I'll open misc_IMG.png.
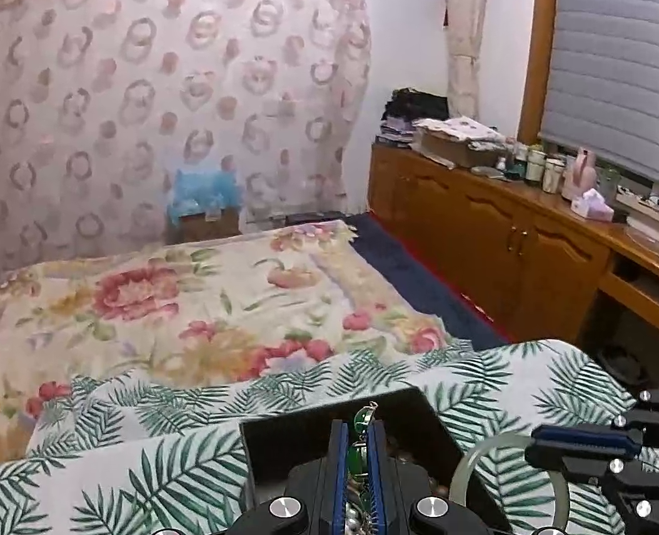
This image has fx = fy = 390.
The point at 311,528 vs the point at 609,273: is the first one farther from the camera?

no

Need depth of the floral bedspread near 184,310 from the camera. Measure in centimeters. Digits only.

94.6

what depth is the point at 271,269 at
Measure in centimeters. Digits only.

117.1

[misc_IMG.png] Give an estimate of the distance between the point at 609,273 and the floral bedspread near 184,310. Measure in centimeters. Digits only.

131.7

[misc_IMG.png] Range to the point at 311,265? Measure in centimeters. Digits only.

120.6

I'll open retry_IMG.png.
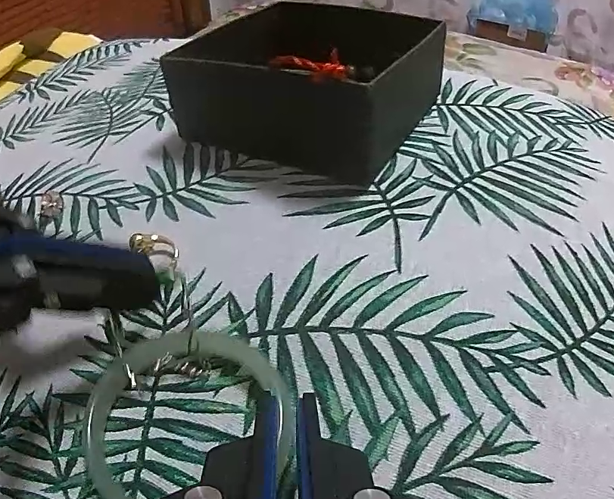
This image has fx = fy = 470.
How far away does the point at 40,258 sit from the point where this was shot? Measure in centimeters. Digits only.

12.5

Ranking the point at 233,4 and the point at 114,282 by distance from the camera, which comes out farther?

point at 233,4

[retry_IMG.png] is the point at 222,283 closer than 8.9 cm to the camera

no

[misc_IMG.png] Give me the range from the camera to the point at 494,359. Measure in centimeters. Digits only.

37.3

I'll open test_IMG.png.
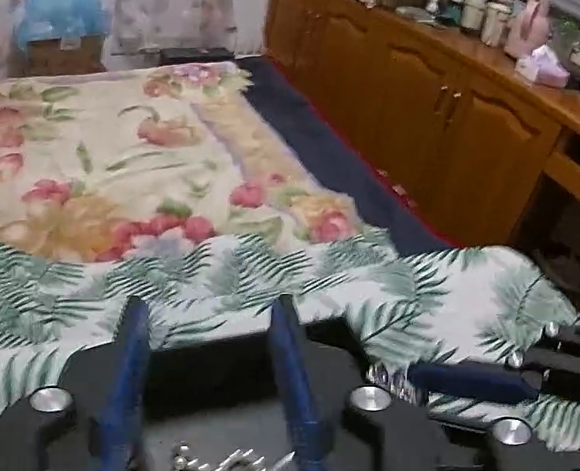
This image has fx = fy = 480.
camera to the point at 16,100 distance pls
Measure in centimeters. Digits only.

100.4

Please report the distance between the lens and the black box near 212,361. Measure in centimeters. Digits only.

24.1

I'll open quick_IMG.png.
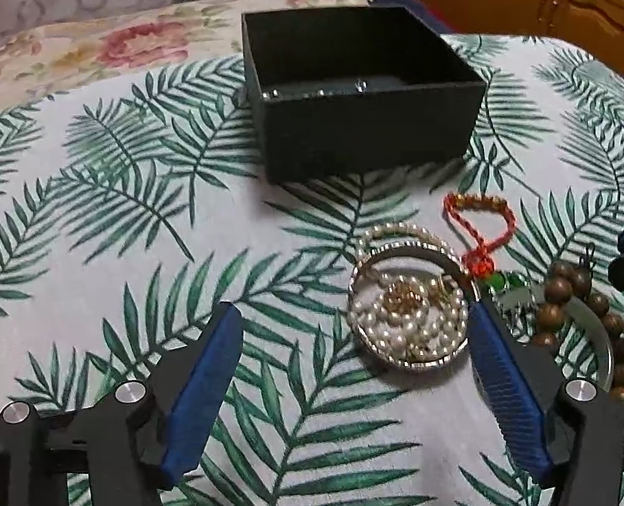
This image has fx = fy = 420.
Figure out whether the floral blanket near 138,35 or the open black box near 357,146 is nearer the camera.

open black box

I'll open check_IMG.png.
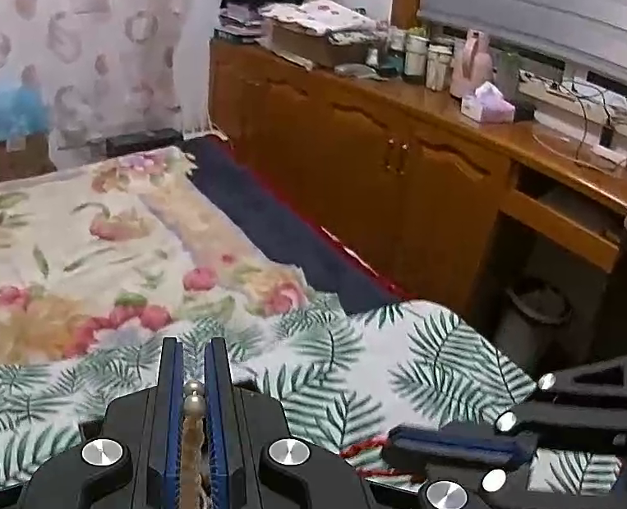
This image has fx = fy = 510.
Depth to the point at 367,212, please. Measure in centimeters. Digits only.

176.6

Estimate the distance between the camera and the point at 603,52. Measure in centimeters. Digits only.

140.2

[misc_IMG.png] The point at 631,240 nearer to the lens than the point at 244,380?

no

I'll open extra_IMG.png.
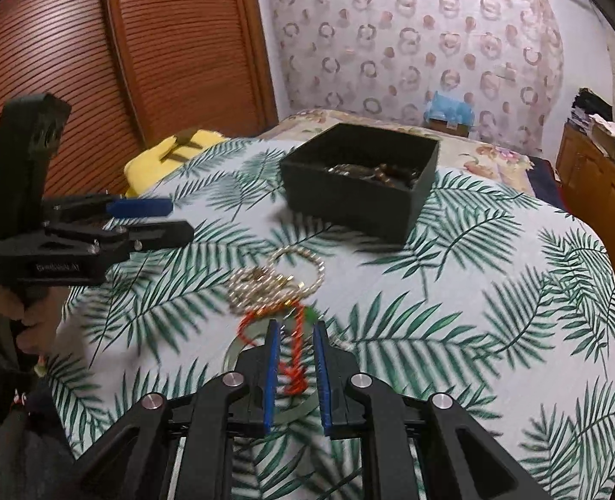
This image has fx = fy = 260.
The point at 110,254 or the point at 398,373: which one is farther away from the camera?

point at 398,373

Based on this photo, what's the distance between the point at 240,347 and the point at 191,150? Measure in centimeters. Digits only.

70.3

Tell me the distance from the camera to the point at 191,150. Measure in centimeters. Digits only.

69.1

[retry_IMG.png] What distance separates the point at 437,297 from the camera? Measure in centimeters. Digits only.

18.0

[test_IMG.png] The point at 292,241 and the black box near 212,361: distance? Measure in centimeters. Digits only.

59.4

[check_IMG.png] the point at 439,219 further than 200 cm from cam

no

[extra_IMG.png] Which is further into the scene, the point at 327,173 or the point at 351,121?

point at 351,121

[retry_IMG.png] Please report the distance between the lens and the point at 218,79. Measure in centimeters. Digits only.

23.1

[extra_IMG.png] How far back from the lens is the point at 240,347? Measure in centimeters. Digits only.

16.9

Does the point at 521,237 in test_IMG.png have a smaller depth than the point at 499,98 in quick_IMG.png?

no

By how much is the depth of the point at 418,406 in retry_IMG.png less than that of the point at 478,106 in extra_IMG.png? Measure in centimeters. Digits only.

130.6

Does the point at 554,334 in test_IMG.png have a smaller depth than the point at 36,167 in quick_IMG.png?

yes

